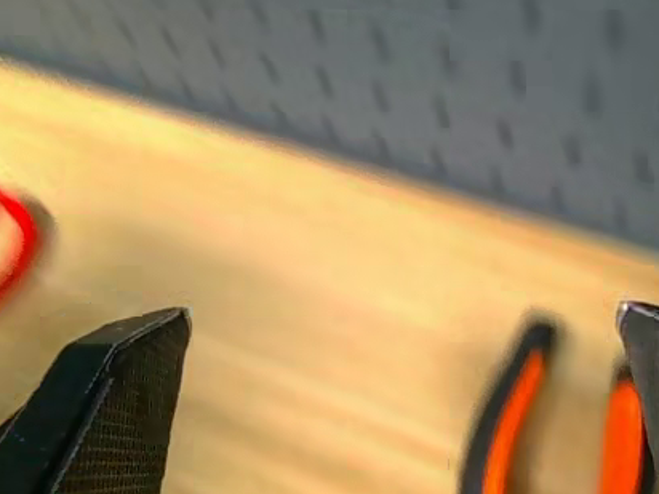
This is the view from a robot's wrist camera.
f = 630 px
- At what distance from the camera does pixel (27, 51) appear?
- 34.6 cm.
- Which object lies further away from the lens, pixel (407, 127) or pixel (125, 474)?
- Pixel (407, 127).
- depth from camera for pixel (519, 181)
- 25.4 cm.
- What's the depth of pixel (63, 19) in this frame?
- 31.4 cm.
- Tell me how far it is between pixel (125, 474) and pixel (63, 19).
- 29.6 cm.
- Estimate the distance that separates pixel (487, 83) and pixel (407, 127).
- 4.3 cm.
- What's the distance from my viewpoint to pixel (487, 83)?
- 22.9 cm.
